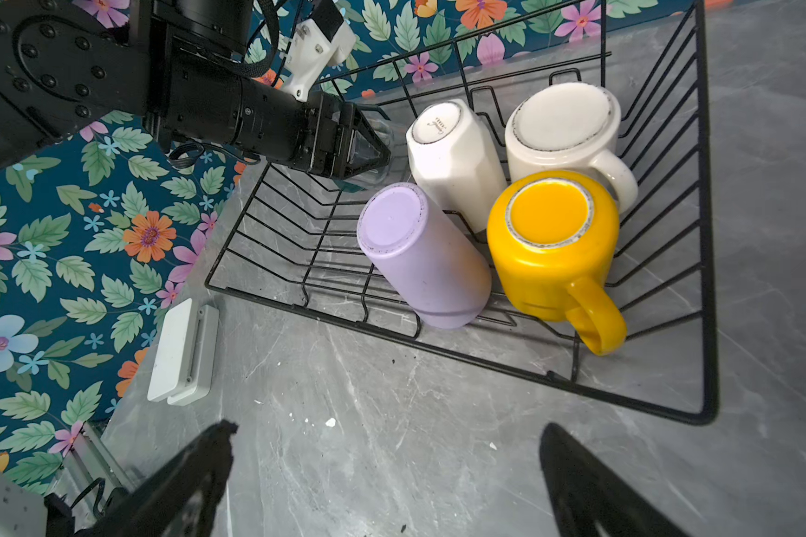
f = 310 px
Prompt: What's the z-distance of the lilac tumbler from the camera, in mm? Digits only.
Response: 230

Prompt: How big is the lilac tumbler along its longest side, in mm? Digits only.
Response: 142

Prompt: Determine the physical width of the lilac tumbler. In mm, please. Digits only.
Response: 65

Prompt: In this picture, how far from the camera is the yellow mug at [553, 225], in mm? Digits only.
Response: 199

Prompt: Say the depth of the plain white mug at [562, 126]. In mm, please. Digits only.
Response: 248

